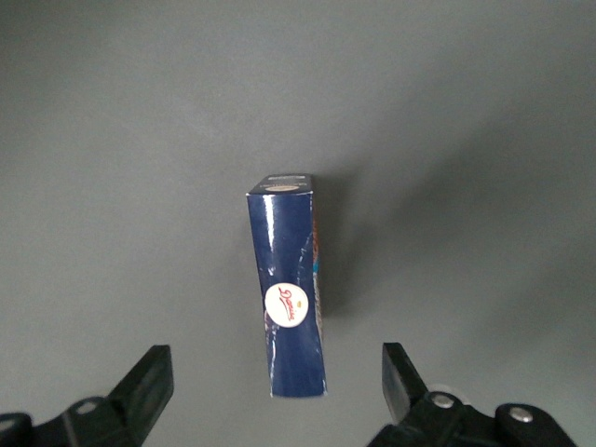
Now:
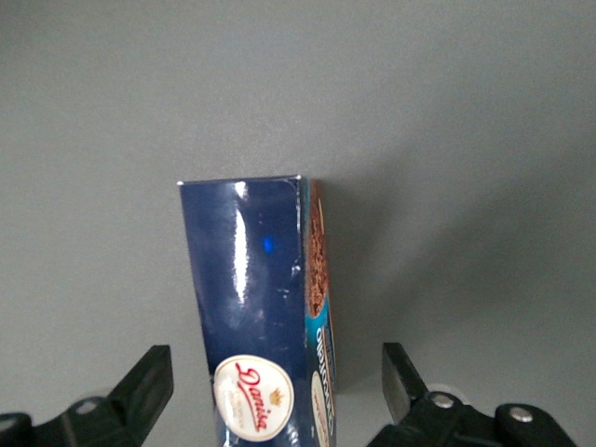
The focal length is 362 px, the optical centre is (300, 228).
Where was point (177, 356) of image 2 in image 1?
[187, 300]
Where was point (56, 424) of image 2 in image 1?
on the gripper
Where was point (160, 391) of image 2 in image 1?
on the gripper
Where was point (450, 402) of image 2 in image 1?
on the gripper
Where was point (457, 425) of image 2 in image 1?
on the gripper
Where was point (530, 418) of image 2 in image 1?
on the gripper
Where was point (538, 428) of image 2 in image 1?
on the gripper
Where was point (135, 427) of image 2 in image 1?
on the gripper
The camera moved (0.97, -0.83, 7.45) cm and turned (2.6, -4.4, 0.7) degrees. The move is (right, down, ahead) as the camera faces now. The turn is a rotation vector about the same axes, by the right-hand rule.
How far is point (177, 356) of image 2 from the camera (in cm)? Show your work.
In image 1: (187, 300)
Lens distortion: small
Without the rotation = (187, 300) rotated by (-2.6, 4.4, -0.7) degrees = (217, 317)
Shift in x = 217 - 177 = 40 px
Pixels from centre = 217 - 300 = -83 px
Depth = (focal length * move right - pixels from centre * move ahead) / shift = (362 * 0.97 - (-83) * 7.45) / 40 = (351.14 - (-618.35)) / 40 = 969.49 / 40 = 24.2 cm
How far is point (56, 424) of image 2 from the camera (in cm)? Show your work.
In image 1: it moves with the camera, so can't triangulate
Estimated depth: about 10.1 cm
